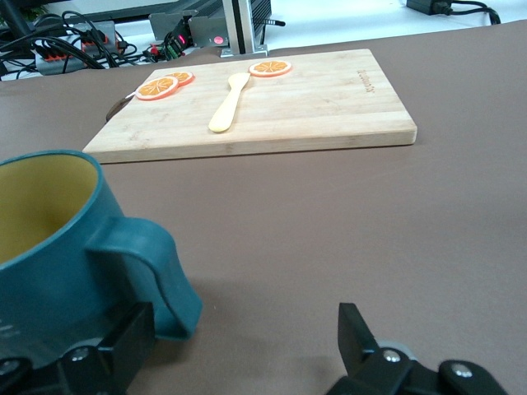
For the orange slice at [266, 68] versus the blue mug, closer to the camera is the blue mug.
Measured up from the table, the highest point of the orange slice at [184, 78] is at 2.3 cm.
